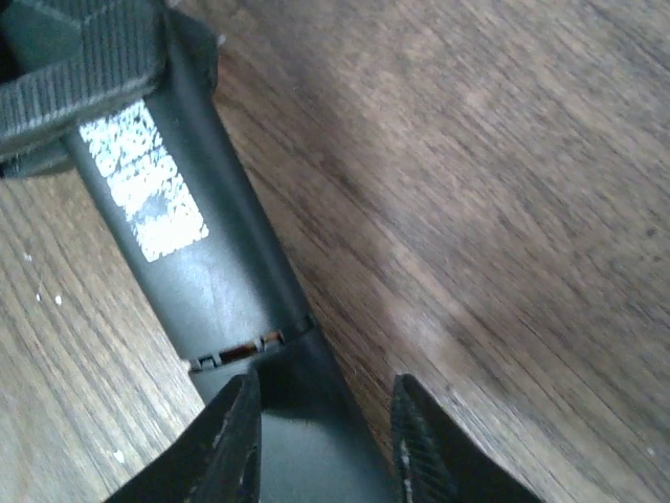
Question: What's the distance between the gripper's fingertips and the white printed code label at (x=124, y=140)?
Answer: 7.5 cm

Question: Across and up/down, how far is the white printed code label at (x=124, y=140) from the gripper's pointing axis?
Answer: left: 4.7 cm / up: 5.6 cm

